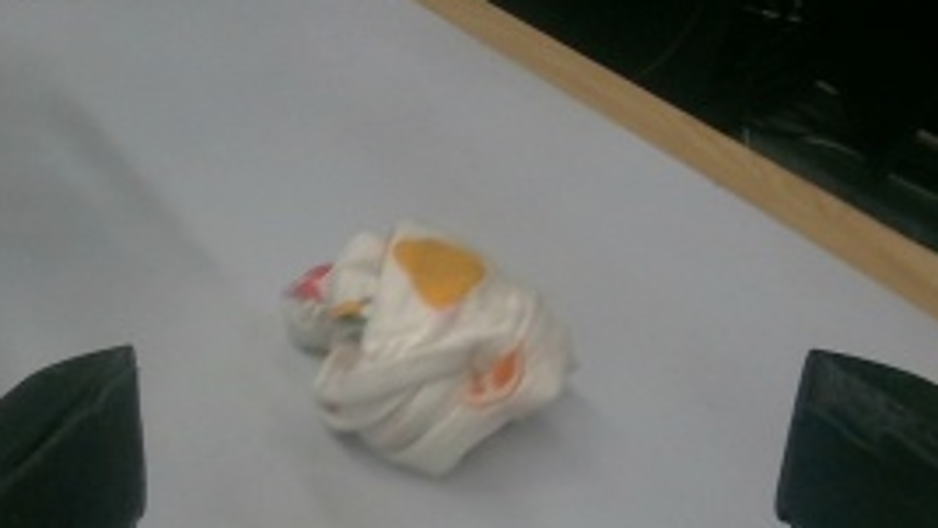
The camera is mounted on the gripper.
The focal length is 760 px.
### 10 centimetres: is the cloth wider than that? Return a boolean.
false

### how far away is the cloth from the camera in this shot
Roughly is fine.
Maybe 24 centimetres.

